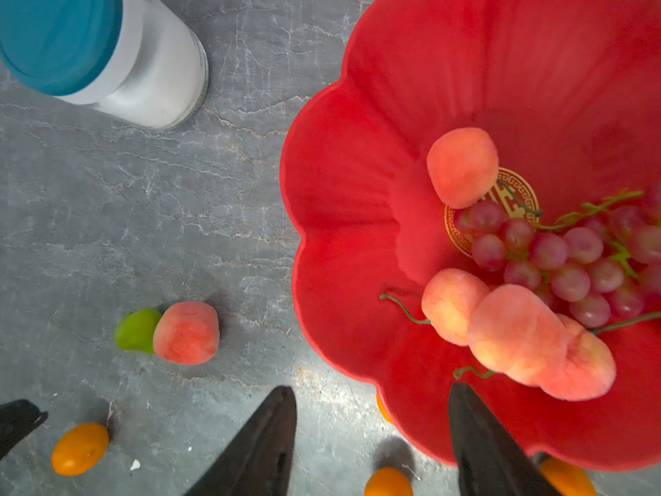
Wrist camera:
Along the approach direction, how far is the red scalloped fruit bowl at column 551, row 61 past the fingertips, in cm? Roughly 13.4 centimeters ahead of the tips.
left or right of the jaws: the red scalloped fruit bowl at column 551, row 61 Hmm, right.
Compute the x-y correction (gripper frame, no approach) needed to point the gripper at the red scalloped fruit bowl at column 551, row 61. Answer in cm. Go 10.9 centimeters right and 9.3 centimeters up.
